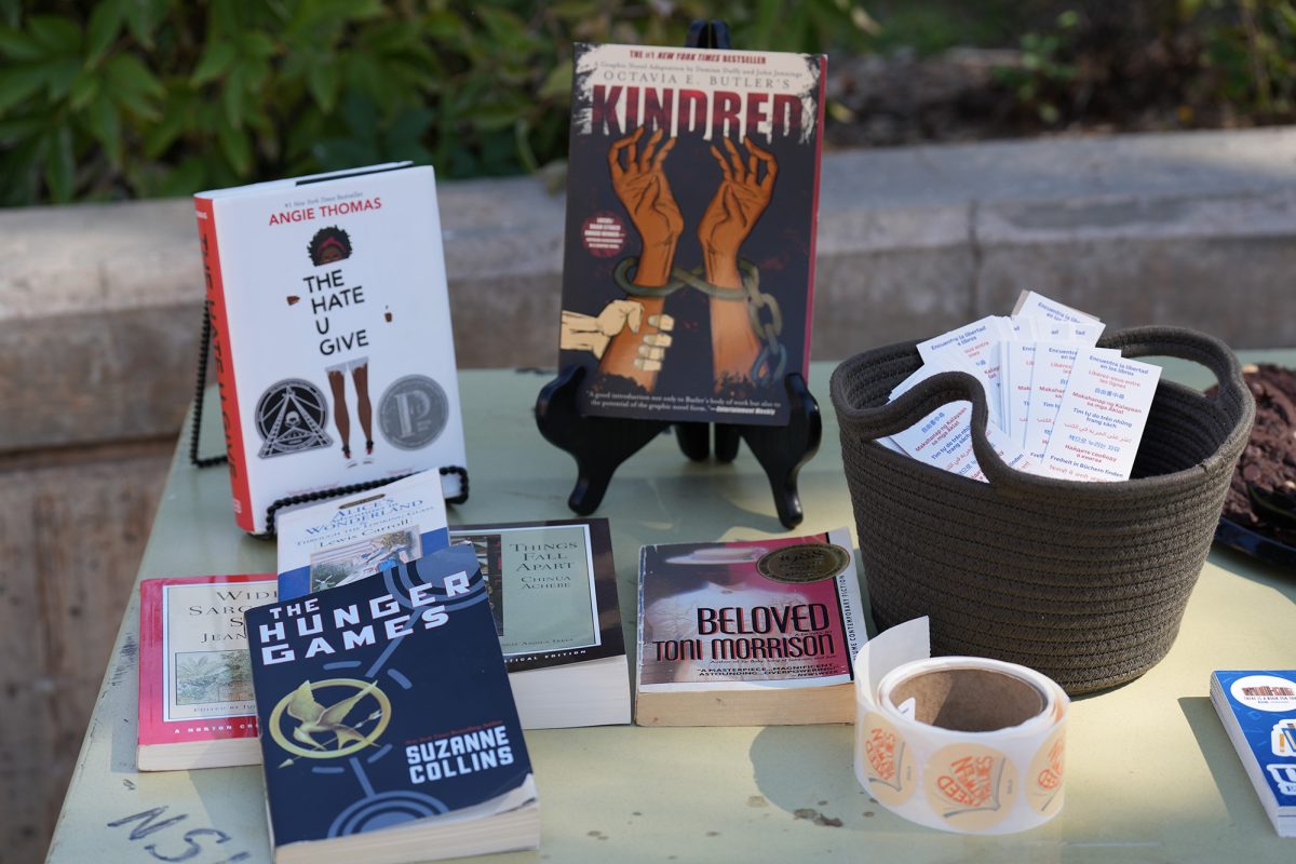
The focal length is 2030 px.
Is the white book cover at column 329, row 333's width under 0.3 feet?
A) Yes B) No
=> B) No
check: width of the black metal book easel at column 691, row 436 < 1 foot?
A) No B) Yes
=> B) Yes
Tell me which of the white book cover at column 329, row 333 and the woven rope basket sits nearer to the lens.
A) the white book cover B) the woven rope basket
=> B) the woven rope basket
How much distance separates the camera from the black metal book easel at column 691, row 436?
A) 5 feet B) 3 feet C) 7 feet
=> A) 5 feet
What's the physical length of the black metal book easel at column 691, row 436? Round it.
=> 1 foot
